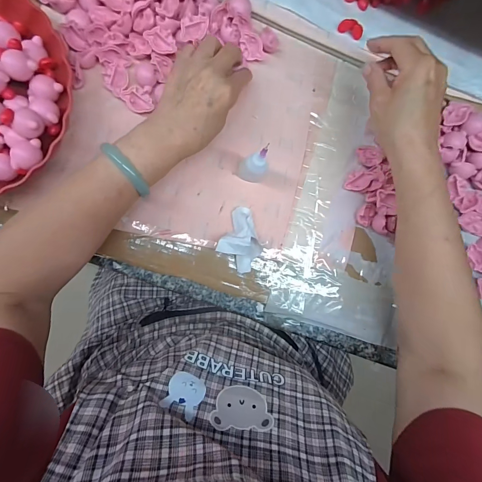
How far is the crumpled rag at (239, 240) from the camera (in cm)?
37.9
